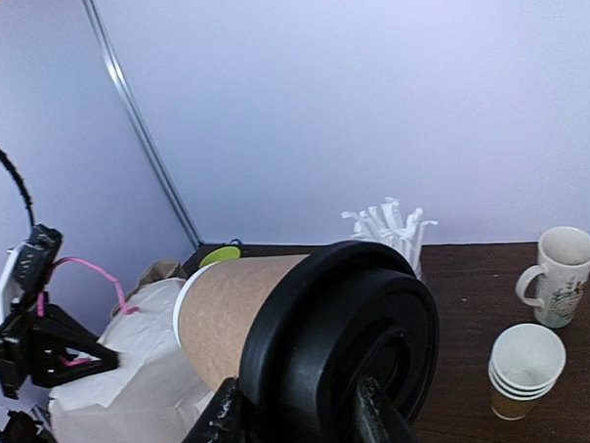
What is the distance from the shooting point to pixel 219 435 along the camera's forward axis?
6.2 cm

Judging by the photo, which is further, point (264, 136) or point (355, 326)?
point (264, 136)

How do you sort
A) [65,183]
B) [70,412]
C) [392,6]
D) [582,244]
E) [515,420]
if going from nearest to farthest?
[70,412] → [515,420] → [582,244] → [392,6] → [65,183]

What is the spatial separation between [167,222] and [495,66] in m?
0.96

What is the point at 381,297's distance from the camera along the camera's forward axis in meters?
0.08

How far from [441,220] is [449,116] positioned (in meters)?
0.22

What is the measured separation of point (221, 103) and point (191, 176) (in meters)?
0.27

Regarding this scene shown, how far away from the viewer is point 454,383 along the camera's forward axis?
40.0cm

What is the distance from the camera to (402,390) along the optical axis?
0.327 feet

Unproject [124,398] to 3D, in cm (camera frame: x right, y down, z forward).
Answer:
(-14.5, 15.1, 22.9)

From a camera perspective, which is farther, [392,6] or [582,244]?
[392,6]

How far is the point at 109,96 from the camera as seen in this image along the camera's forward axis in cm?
80.1

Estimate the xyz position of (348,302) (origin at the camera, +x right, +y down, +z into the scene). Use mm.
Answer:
(13, 20, 80)

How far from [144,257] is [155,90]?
48.3 cm

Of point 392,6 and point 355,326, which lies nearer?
point 355,326

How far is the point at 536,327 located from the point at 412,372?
0.32 meters

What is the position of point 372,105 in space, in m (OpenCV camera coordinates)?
(0.147, -0.220, 0.591)

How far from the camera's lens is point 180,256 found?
1.04m

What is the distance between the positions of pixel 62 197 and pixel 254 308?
834 mm

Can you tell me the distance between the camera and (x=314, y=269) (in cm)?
8.5

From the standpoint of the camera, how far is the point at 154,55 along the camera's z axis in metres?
0.74

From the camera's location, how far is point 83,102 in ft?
2.39

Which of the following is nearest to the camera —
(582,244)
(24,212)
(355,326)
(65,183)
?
(355,326)
